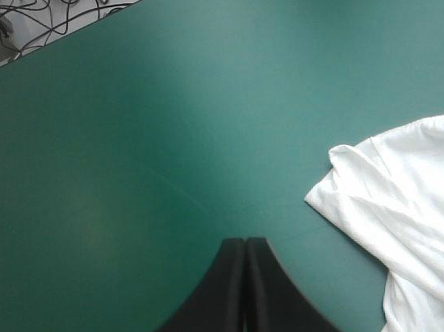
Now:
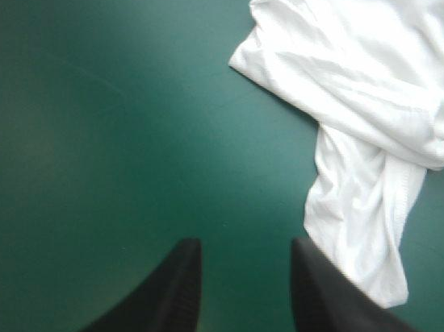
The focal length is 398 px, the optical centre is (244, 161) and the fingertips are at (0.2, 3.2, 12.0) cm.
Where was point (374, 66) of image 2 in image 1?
out of view
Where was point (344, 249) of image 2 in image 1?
out of view
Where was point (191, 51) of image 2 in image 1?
[271, 183]
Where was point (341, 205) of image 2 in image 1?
out of view
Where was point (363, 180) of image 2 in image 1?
out of view
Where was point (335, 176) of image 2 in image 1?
[404, 328]
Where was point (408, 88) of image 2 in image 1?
out of view
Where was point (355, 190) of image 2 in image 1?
out of view
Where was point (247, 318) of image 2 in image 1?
out of view
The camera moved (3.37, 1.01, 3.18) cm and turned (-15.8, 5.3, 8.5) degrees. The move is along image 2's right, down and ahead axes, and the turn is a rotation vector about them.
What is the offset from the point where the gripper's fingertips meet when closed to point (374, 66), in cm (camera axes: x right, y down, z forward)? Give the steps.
In image 1: out of view, so can't triangulate
Depth ≈ 32.5 cm
Right of the camera = (x - centre x) × depth / focal length = (374 - 244) × 32.5 / 398 = 10.6 cm
Down from the camera = (y - centre y) × depth / focal length = (66 - 161) × 32.5 / 398 = -7.8 cm
From the fingertips = (right, down, depth) - fingertips = (10.6, -7.8, 32.5) - (0.2, 3.2, 12.0) = (10.4, -11.0, 20.5) cm
Between the fingers? no
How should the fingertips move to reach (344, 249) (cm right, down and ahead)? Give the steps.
In image 1: out of view, so can't triangulate
Depth ≈ 30.7 cm
Right of the camera = (x - centre x) × depth / focal length = (344 - 244) × 30.7 / 398 = 7.7 cm
Down from the camera = (y - centre y) × depth / focal length = (249 - 161) × 30.7 / 398 = 6.8 cm
From the fingertips = (right, down, depth) - fingertips = (7.7, 6.8, 30.7) - (0.2, 3.2, 12.0) = (7.5, 3.6, 18.7) cm
Between the fingers? no
